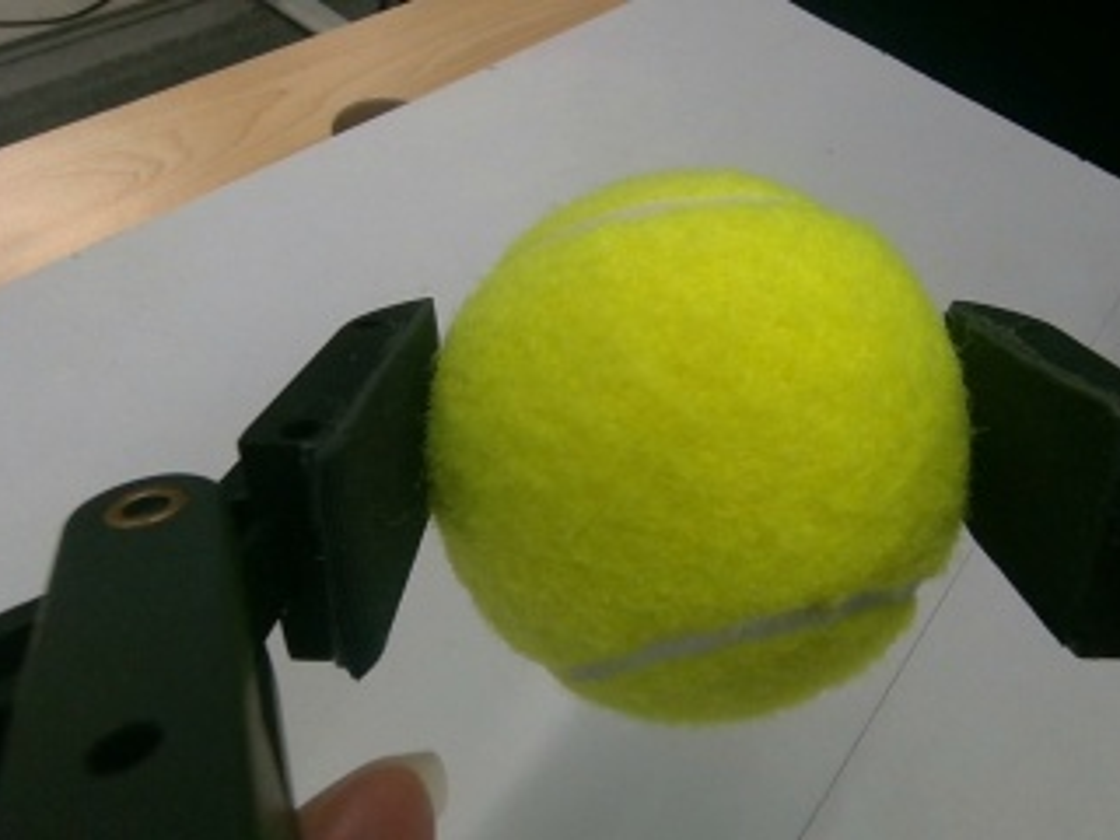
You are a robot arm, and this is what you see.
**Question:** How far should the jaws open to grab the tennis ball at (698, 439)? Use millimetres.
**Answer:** I'd put it at 67 millimetres.

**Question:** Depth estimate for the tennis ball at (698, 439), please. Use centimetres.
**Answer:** About 8.0 centimetres.

